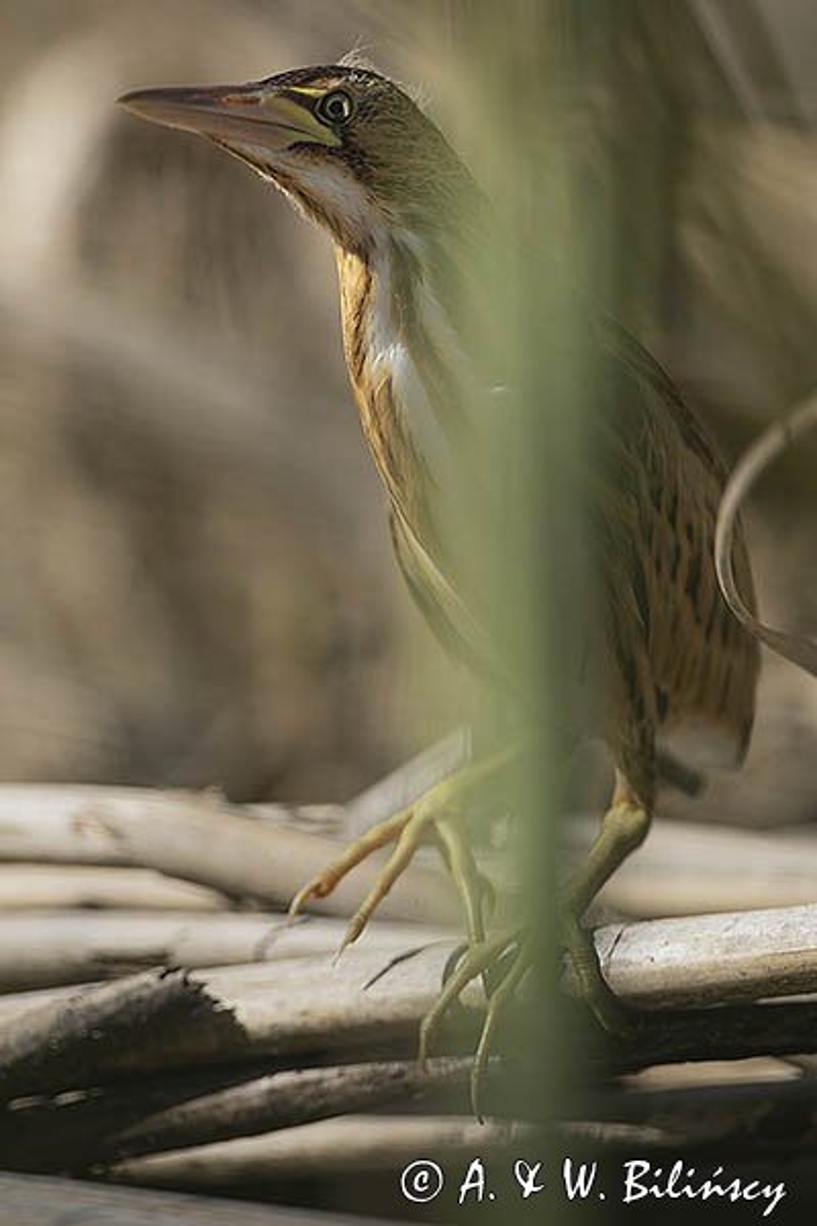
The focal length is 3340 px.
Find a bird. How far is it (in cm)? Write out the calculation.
Pixel: (431, 501)
Edges: (333, 68), (619, 1024)
Size in the image = sqrt((619 - 333)^2 + (1024 - 68)^2) = 998 px
Physical size ≈ 25.0 cm
Distance = focal length * physical size / size in the image = 3340 * 25.0 / 998 = 83.7 cm
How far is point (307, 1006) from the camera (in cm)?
83.4
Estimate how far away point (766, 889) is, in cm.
99.0
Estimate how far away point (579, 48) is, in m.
0.644
